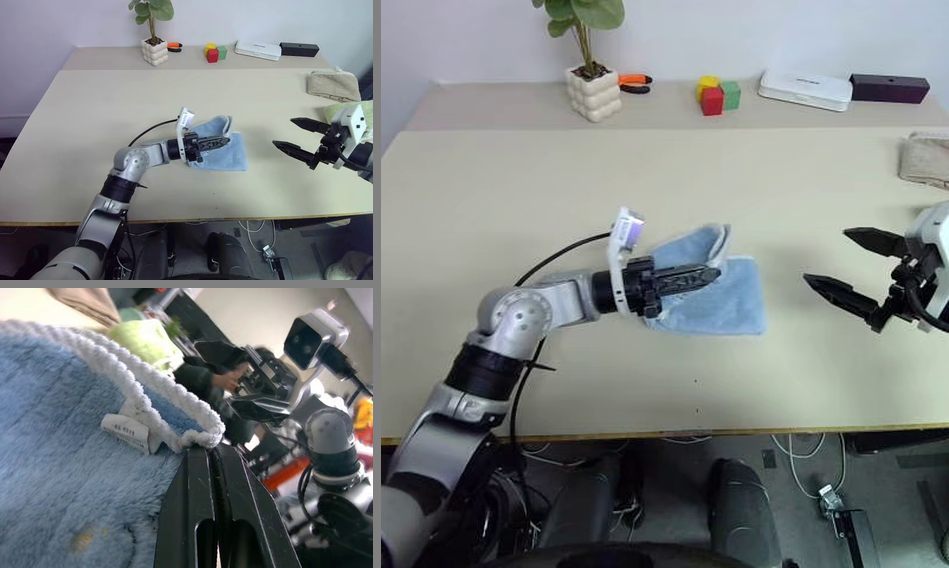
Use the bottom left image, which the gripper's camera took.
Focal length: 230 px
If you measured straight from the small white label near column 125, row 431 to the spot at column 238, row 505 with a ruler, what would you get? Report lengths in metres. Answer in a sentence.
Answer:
The actual distance between the small white label near column 125, row 431 and the spot at column 238, row 505 is close to 0.059 metres.
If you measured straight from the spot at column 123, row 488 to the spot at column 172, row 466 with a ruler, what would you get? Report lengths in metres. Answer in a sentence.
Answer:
The actual distance between the spot at column 123, row 488 and the spot at column 172, row 466 is close to 0.021 metres.
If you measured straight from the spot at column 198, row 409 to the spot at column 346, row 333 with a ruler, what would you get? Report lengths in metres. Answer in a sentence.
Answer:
The actual distance between the spot at column 198, row 409 and the spot at column 346, row 333 is close to 0.192 metres.
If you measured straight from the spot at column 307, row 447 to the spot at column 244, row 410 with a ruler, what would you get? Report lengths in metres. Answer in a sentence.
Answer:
The actual distance between the spot at column 307, row 447 and the spot at column 244, row 410 is close to 0.172 metres.
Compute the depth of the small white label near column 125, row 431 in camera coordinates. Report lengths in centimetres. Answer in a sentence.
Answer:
The depth of the small white label near column 125, row 431 is 10.0 centimetres.
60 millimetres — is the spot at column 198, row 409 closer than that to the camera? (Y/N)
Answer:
N
